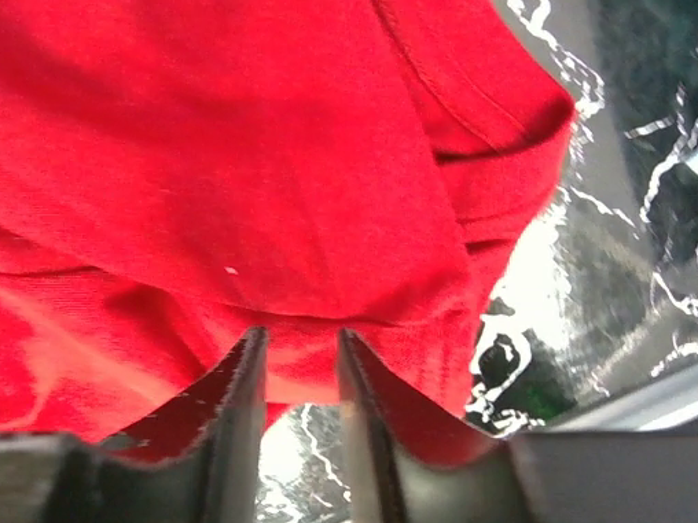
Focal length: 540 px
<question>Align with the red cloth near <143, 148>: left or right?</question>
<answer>left</answer>
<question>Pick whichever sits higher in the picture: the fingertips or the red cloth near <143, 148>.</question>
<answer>the red cloth near <143, 148></answer>
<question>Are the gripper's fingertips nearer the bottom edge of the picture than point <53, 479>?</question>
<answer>no</answer>
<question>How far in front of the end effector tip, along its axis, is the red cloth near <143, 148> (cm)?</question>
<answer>1.5</answer>
